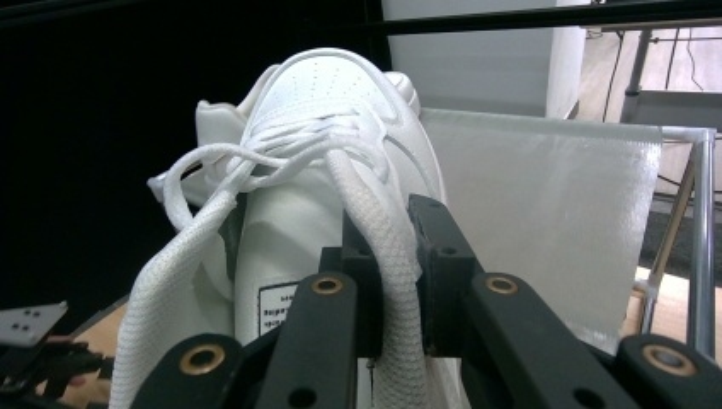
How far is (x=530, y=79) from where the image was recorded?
1.542 metres

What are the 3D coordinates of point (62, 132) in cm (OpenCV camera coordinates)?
(-81.4, -19.6, 100.2)

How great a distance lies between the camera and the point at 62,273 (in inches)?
44.17

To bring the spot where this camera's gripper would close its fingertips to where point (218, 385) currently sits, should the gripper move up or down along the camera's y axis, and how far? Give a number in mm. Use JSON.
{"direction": "down", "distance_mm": 19}

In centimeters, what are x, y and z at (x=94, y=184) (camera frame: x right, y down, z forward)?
(-79.6, -5.7, 110.0)

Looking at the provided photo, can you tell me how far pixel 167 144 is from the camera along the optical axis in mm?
1215

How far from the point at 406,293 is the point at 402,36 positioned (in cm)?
184.7

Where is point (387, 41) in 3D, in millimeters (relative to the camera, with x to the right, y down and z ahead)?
(130, -775, 1766)

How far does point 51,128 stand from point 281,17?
81.7 cm

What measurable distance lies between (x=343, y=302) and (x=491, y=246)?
0.203 m

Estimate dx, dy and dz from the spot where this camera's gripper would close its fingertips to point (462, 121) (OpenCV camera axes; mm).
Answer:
(105, -98, 300)

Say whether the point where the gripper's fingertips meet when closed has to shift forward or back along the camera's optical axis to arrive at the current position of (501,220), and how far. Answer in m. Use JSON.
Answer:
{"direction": "forward", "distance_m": 0.157}

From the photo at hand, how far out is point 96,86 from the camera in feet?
3.357

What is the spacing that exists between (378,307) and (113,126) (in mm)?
1273

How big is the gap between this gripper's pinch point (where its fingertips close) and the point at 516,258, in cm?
15.4

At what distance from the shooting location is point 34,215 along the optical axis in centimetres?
101.7

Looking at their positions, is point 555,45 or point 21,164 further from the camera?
point 555,45

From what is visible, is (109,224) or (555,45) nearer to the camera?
(109,224)

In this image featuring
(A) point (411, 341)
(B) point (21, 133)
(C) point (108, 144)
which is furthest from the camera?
(C) point (108, 144)

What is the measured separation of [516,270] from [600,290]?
4.4 centimetres

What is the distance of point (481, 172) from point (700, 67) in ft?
8.363

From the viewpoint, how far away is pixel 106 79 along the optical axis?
103.6cm

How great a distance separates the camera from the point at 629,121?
1.457 m

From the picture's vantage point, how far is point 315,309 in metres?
0.064

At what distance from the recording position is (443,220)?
0.093 m

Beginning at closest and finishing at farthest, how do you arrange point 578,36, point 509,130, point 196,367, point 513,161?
point 196,367
point 513,161
point 509,130
point 578,36

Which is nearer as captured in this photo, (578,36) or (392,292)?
(392,292)
